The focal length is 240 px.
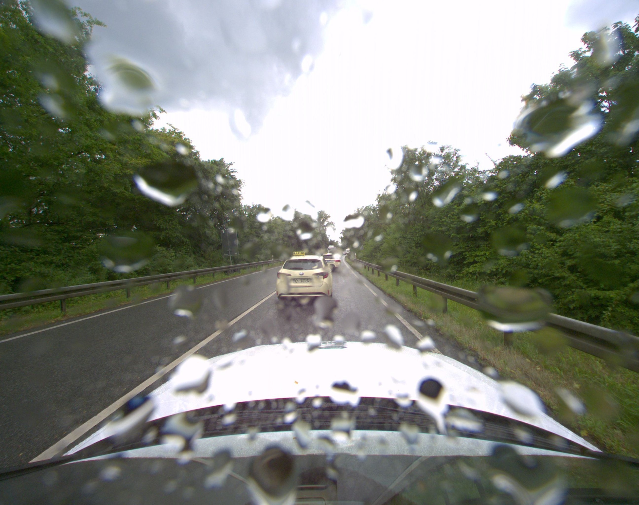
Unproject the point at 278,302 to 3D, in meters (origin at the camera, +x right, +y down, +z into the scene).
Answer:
(-1.34, 1.51, 7.07)

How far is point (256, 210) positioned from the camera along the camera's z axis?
1602 inches

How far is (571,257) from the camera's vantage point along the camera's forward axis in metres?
6.19

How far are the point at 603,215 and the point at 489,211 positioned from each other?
3.85 m

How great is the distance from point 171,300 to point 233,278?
667cm

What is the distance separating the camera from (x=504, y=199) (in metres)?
9.02

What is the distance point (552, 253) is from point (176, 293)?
12.4 metres

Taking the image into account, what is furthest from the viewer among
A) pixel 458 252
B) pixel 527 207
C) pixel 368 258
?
pixel 368 258

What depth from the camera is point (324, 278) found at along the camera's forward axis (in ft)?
22.8

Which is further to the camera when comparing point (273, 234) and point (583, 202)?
point (273, 234)

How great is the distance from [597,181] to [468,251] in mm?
4661

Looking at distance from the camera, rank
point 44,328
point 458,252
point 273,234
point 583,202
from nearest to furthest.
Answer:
point 44,328 < point 583,202 < point 458,252 < point 273,234

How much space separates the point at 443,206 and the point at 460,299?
10538mm

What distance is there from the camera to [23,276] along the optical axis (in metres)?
7.87

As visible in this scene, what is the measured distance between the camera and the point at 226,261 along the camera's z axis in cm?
2202

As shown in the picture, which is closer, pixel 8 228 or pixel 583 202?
pixel 583 202

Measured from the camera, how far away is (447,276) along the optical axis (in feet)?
40.7

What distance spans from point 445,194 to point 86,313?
51.5 ft

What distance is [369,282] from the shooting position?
11956 millimetres

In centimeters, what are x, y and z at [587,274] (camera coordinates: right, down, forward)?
(567, 50, 515)

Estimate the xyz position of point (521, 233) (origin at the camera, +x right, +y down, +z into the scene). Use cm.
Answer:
(650, -56, 790)

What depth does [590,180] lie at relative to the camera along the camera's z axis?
7.48 meters

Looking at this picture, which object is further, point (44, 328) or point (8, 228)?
point (8, 228)
